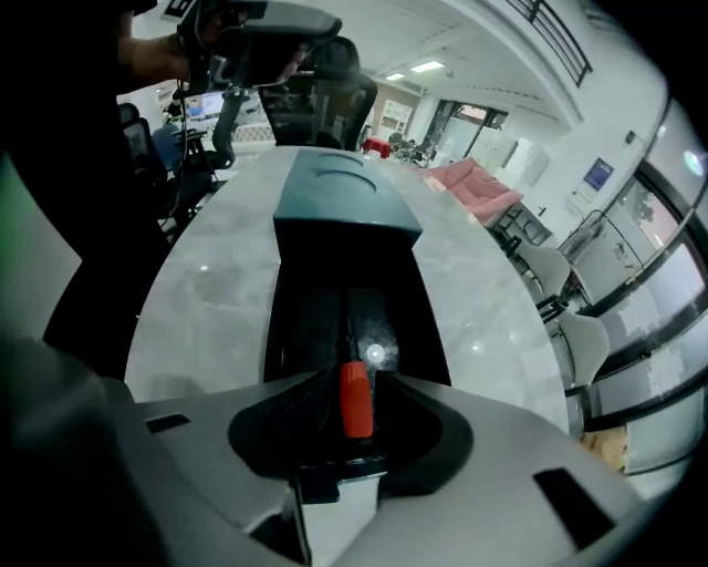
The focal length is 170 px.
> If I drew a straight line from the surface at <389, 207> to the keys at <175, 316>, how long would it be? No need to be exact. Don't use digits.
no keys visible
